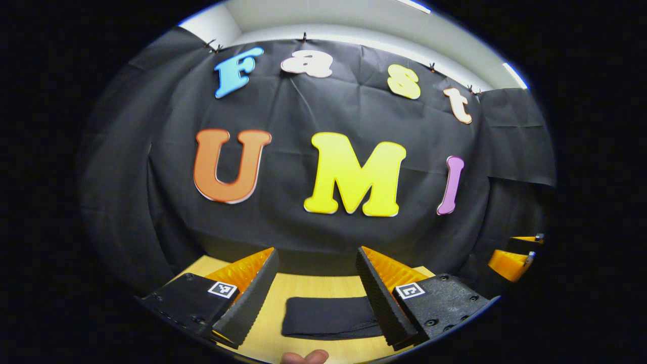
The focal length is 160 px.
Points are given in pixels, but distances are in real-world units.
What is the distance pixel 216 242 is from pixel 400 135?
0.897 meters

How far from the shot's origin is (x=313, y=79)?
1.674 feet

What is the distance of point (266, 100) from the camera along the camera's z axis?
0.510 metres

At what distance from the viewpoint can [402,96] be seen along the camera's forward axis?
1.920 ft

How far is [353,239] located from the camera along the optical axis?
1.886 feet

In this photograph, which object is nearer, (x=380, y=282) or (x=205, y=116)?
(x=380, y=282)

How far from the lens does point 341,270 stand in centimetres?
61.4

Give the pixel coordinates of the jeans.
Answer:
(328,316)

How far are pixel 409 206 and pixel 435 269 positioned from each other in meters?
0.584

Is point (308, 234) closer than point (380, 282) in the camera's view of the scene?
No

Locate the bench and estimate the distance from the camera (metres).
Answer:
(323, 285), 0.569 metres

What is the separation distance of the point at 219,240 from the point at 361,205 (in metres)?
0.575

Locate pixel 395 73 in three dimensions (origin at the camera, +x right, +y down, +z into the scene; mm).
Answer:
(362, -625, 560)

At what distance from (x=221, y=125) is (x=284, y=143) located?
278mm

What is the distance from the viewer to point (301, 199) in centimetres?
53.5

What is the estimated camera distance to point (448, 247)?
2.187 ft

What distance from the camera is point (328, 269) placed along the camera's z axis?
0.601 m

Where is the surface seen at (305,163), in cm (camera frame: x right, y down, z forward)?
(-5.7, -7.9, 53.5)

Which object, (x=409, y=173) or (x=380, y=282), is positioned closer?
(x=380, y=282)
